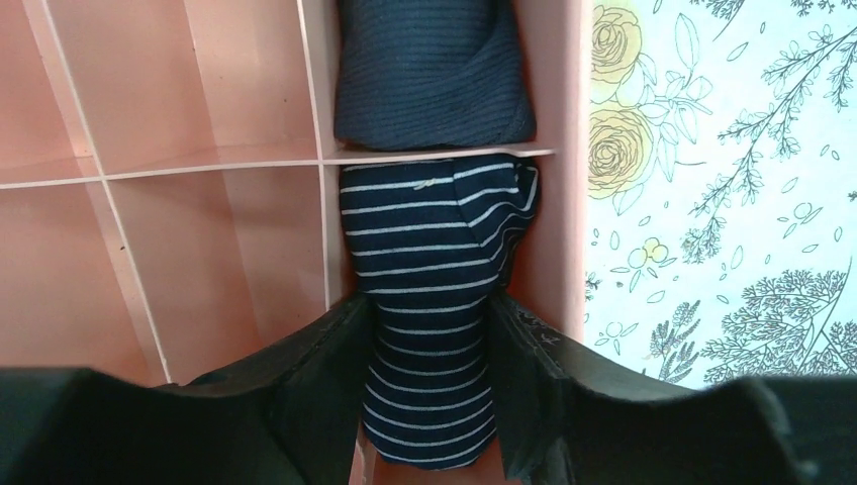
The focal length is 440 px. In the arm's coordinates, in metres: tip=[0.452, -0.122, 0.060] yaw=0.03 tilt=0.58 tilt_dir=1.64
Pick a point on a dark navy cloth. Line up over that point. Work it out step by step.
Dark navy cloth: pixel (430, 86)
Spot straight below the gripper: (424, 301)
Offset right in the image: about 0.002 m
Offset up in the image: about 0.069 m
Image right, in the arm's axes = (cos(yaw), sin(yaw)) = (cos(0.03), sin(0.03)) = (1.000, 0.030)
Image up, in the arm's axes = (-sin(yaw), cos(yaw)) = (-0.030, 1.000)
Move = offset right * image right + offset up * image up = 0.002 * (1.000, 0.030) + 0.069 * (-0.030, 1.000) = (0.000, 0.069) m
New position = tip + move = (0.452, -0.122) + (0.000, 0.069) = (0.452, -0.053) m
Length of the move = sqrt(0.000^2 + 0.069^2) = 0.069 m
Lined up to begin with (within 0.02 m)? 0.069 >= 0.02, so no
